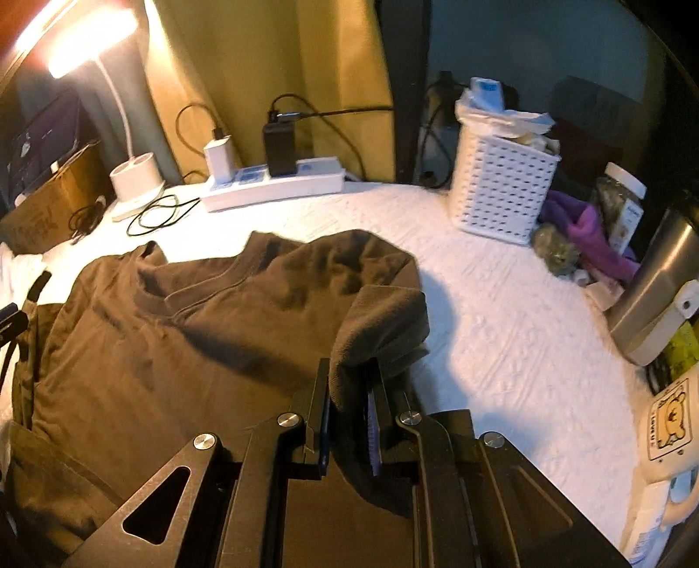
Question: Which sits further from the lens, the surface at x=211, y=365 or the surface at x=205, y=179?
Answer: the surface at x=205, y=179

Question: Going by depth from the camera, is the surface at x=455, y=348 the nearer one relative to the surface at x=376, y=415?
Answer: no

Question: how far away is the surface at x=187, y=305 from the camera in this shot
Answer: 17.9 centimeters

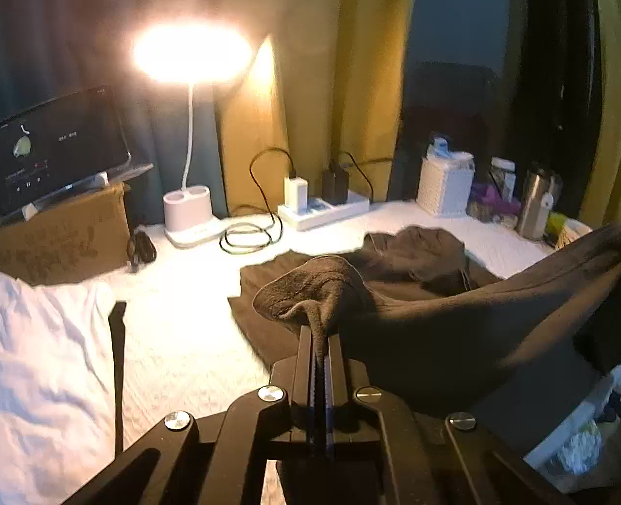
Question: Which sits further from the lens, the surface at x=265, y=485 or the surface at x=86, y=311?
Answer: the surface at x=86, y=311

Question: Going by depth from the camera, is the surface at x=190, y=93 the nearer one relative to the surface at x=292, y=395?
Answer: no

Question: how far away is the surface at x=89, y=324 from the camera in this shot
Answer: 27.5 centimeters

